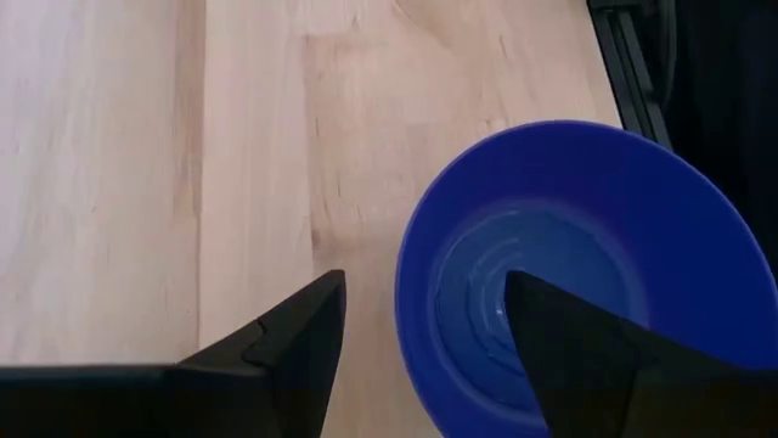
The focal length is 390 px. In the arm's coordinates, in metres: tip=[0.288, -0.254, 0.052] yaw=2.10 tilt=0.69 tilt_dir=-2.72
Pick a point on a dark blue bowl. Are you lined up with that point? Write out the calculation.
Dark blue bowl: pixel (584, 245)
Going straight down, the gripper lands at: (415, 304)
Gap right in the picture ≈ 0.072 m
Gap up in the picture ≈ 0.025 m
Picture right, in the arm's axes = (cos(yaw), sin(yaw)) = (cos(2.10), sin(2.10)) = (-0.505, 0.863)
Picture up, in the arm's axes = (-sin(yaw), cos(yaw)) = (-0.863, -0.505)
Move = gap right * picture right + gap up * picture up = 0.072 * (-0.505, 0.863) + 0.025 * (-0.863, -0.505) = (-0.058, 0.050) m
New position = tip + move = (0.288, -0.254) + (-0.058, 0.050) = (0.230, -0.204) m
Distance to move = sqrt((-0.058)^2 + 0.050^2) = 0.077 m
Lined up (within 0.02 m)? 0.077 >= 0.02, so no
